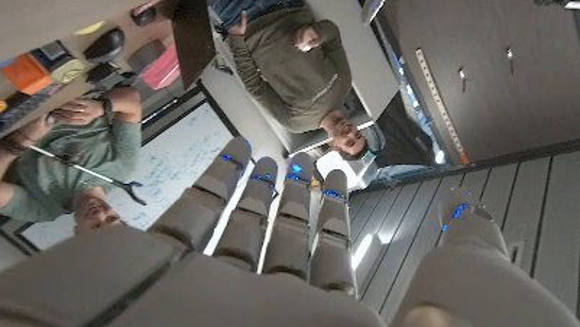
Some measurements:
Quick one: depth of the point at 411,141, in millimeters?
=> 2579 mm
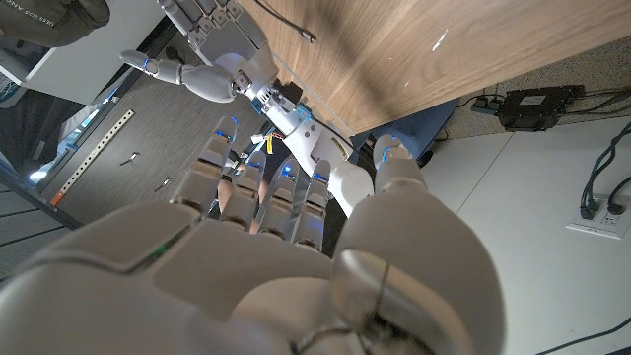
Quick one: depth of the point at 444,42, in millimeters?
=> 228 mm
